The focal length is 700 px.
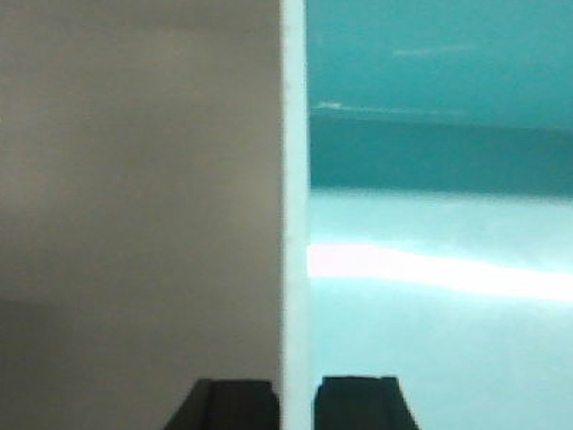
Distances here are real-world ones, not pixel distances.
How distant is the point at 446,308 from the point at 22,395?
1068mm

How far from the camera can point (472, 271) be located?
0.697 feet

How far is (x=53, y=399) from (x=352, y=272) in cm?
103.1

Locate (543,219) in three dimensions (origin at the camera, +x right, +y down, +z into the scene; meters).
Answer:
(0.081, 0.002, 0.222)

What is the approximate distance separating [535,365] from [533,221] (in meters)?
0.046

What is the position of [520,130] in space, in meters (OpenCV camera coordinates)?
(0.076, -0.028, 0.231)

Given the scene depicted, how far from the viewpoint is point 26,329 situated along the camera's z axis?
46.75 inches

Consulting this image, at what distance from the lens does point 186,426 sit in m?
0.096

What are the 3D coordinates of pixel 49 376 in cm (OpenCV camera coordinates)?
(-38.6, 26.4, 114.7)

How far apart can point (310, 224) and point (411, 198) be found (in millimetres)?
35

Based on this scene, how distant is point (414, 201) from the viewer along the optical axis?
0.229 m

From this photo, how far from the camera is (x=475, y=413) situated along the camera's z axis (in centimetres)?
20.1

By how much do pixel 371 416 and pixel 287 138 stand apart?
0.047 meters

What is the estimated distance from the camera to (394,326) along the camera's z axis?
20.8 cm

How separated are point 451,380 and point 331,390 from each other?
4.39 inches

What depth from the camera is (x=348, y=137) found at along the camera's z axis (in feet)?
0.773

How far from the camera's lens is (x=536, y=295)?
0.210 metres

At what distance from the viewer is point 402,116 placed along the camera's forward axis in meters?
0.230
